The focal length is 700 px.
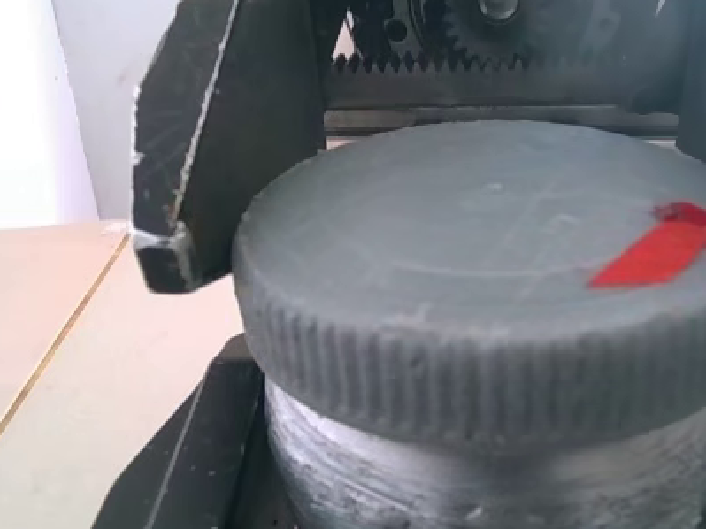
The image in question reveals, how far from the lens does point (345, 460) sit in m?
0.059

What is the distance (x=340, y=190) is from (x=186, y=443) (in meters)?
0.029

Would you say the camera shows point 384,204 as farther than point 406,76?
No

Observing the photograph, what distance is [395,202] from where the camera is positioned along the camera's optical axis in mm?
64

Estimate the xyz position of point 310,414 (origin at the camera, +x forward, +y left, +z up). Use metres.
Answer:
(0.060, 0.004, -0.013)

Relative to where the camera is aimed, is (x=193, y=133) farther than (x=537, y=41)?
No

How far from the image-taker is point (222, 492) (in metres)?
0.062

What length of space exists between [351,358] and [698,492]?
0.110ft

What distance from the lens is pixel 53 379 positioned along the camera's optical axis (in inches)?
17.03

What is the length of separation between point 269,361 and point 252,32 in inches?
1.38

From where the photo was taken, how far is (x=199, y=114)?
2.44 inches

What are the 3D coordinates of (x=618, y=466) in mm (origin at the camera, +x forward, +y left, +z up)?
(55, -22, -16)

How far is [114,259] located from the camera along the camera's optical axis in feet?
1.969

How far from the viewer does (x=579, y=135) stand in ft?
0.249

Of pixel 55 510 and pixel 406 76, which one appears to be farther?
pixel 55 510

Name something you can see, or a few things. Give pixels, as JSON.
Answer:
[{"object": "lid", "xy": [501, 285]}]

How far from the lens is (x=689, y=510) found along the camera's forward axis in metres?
0.058

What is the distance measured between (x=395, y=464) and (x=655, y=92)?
0.074m
